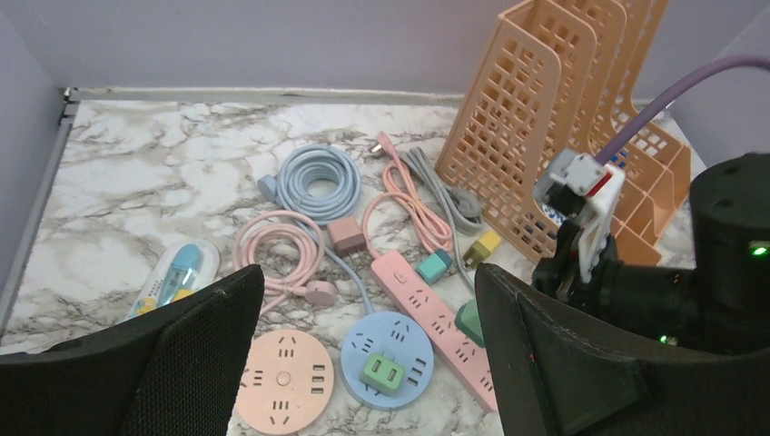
Q1. Cropping in from just one edge, from which edge, bottom or top, would the green plug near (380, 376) survive longer than the pink power strip?
A1. top

Q2. Picture a shutter sliding down over the image from the top. Which gets covered first: the pink power strip or the green plug?
A2. the pink power strip

